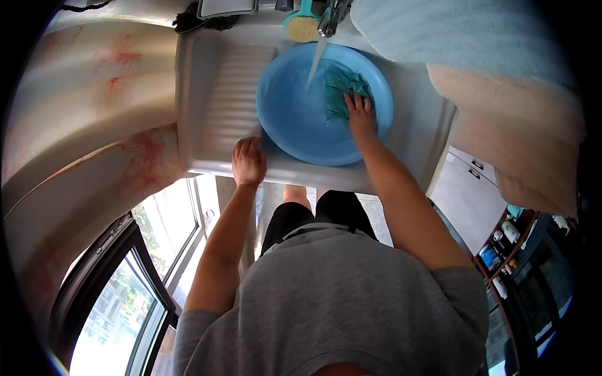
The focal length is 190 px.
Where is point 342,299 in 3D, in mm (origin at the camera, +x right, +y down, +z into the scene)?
(51, 127, 186)

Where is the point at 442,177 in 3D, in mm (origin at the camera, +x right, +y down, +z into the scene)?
(1102, -67, 1162)

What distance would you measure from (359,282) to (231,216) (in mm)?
311

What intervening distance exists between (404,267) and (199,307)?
290 mm

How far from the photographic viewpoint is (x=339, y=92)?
1.783 ft

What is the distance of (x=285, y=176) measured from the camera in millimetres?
540

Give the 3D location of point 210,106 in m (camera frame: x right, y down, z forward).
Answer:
(-0.262, -0.242, 0.502)

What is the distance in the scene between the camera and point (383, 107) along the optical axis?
0.491 meters

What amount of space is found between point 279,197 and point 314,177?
3.050 feet

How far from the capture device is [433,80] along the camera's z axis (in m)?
0.193

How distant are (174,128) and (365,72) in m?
0.581

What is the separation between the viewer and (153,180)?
351 mm

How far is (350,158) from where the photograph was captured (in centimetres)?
60.7

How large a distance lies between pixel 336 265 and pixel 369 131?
390 mm

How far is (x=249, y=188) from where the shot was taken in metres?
0.488

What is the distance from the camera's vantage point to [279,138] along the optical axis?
1.770 feet

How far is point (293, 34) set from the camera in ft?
1.064

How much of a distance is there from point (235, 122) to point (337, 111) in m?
0.316
